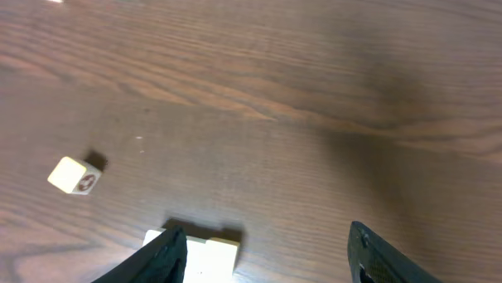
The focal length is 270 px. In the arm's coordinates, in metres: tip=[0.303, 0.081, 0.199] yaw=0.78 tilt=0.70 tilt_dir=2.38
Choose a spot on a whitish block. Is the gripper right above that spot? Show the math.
Whitish block: pixel (74, 176)
Spot straight below the gripper: (267, 230)
Gap right in the image ≈ -0.205 m
Gap up in the image ≈ 0.053 m
Image right, in the arm's axes = (cos(yaw), sin(yaw)) = (cos(0.78), sin(0.78)) = (0.711, 0.703)
Image up, in the arm's axes = (-sin(yaw), cos(yaw)) = (-0.703, 0.711)
Move = gap right × image right + gap up × image up = -0.205 × (0.711, 0.703) + 0.053 × (-0.703, 0.711) = (-0.183, -0.106) m
New position = tip + move = (0.303, 0.081) + (-0.183, -0.106) = (0.120, -0.025) m
Distance to move = √((-0.183)² + (-0.106)²) = 0.211 m
Lined up (within 0.02 m)? 0.211 ≥ 0.02, so no
